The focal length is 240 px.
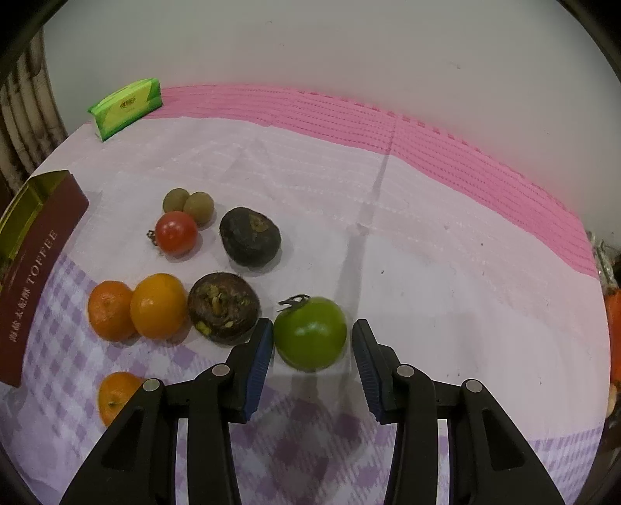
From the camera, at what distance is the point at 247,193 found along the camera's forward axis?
7.47 inches

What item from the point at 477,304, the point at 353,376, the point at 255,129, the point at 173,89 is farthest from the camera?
the point at 173,89

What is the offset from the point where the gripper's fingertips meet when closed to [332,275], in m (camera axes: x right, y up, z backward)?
(0.013, 0.029, -0.027)

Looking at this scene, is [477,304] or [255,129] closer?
[477,304]

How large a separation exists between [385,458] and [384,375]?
7.5 cm

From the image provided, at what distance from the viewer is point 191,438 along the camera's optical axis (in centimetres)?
4.5

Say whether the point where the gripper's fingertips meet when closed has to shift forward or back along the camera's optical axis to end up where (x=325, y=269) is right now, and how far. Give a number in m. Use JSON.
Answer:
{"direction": "forward", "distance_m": 0.029}

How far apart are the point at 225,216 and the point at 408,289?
0.129 meters

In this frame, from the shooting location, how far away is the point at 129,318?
0.108m

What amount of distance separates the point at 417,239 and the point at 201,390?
17.7 centimetres

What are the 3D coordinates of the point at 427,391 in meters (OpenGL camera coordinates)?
(0.038, -0.042, -0.064)

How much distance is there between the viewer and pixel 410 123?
0.297 meters

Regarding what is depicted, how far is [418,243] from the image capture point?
0.176m

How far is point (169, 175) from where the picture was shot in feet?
0.647

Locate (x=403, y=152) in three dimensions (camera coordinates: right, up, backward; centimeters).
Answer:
(10.9, 13.0, -24.6)

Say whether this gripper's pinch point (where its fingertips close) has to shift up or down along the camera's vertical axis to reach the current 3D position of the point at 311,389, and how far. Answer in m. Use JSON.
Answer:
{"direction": "down", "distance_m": 0.032}

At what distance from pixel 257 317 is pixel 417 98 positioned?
374 mm

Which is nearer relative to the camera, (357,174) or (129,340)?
(129,340)

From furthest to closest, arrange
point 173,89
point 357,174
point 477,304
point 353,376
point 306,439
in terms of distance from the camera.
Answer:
point 173,89, point 357,174, point 477,304, point 353,376, point 306,439

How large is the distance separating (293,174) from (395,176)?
101 millimetres

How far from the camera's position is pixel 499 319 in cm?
14.7

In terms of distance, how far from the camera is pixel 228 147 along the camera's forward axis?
0.740 ft

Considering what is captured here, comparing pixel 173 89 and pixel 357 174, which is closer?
pixel 357 174

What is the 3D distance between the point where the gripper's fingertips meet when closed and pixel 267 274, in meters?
0.048

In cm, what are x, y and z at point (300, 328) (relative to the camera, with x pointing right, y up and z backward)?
(-0.5, -2.9, -10.4)

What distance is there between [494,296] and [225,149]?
0.296 metres

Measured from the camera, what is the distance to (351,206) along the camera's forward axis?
7.48 inches
